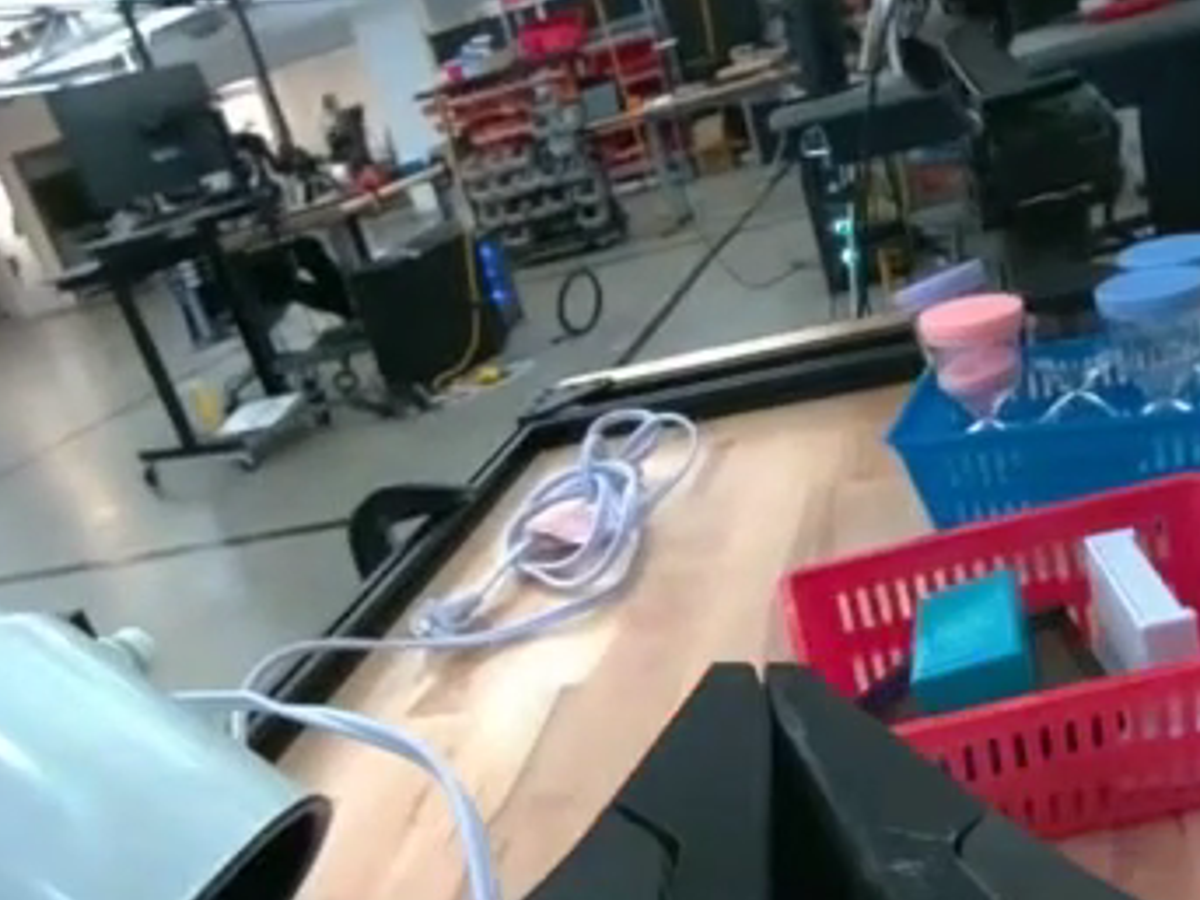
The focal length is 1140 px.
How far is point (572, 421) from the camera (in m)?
0.797
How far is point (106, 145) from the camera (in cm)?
363.8
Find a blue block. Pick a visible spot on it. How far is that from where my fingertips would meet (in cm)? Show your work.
Where the fingertips would meet: pixel (772, 709), depth ≈ 11.0 cm
Blue block: pixel (974, 670), depth ≈ 34.0 cm
Forward = object depth - fingertip depth = 34.0 - 11.0 = 23.0 cm
Right of the fingertips ≈ 8.2 cm
Down from the fingertips ≈ 2.9 cm
Distance = √(forward² + right² + down²) = √(23.0² + 8.2² + 2.9²) = 24.6 cm
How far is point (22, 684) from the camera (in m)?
0.277
